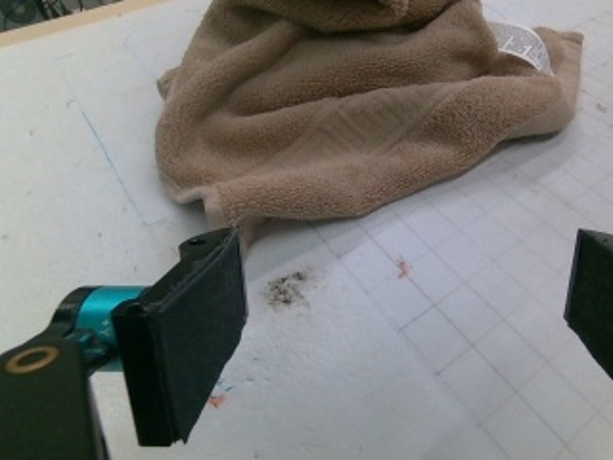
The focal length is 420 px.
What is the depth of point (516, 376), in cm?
16.8
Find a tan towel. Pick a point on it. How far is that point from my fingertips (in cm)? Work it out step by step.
Where the fingertips would meet: at (401, 257), depth ≈ 11.4 cm
Tan towel: at (341, 100), depth ≈ 23.7 cm
Forward = object depth - fingertip depth = 23.7 - 11.4 = 12.3 cm
Right of the fingertips ≈ -2.3 cm
Down from the fingertips ≈ -8.1 cm
Straight-line distance = sqrt(forward^2 + right^2 + down^2) = sqrt(12.3^2 + (-2.3)^2 + (-8.1)^2) = 14.9 cm
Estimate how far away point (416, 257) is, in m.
0.204
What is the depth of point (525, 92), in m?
0.237
